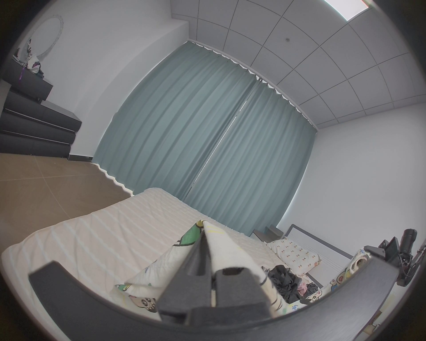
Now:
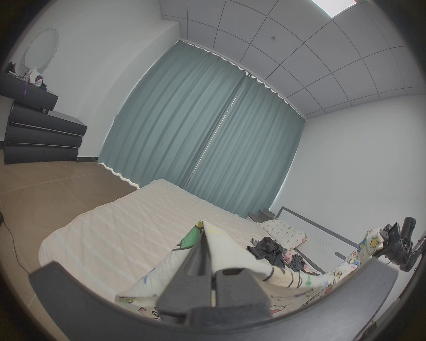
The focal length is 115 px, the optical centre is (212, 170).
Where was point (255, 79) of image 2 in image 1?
[266, 84]
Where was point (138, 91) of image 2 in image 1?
[140, 89]
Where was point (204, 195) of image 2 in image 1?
[205, 208]
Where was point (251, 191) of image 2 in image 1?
[258, 207]
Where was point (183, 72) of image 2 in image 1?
[190, 72]
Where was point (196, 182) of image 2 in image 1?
[197, 193]
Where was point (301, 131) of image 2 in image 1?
[312, 141]
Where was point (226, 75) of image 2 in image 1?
[236, 78]
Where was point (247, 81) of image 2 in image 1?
[258, 85]
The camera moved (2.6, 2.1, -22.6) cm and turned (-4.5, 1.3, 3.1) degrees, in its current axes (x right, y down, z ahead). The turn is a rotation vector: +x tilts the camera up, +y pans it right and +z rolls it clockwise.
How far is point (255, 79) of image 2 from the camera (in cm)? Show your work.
Same point in image 1: (266, 84)
Lens distortion: too large to triangulate
Estimated depth: about 185.6 cm
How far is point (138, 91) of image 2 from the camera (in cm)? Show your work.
Same point in image 1: (140, 89)
Lens distortion: too large to triangulate
Estimated depth: about 154.0 cm
